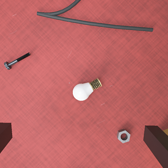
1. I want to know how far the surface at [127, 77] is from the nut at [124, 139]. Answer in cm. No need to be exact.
9
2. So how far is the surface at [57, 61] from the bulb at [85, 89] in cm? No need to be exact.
6
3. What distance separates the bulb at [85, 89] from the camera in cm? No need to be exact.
20
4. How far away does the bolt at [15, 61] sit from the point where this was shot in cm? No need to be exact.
21
